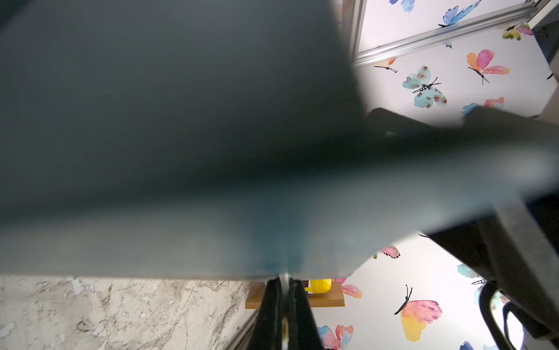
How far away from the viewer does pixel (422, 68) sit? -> About 652 millimetres.
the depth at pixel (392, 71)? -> About 675 millimetres.
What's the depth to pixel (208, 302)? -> About 323 millimetres.
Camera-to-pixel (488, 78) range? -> About 601 millimetres.
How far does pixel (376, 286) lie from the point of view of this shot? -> About 573 millimetres.
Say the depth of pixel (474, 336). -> About 501 millimetres.
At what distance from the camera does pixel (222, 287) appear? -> About 370 millimetres.
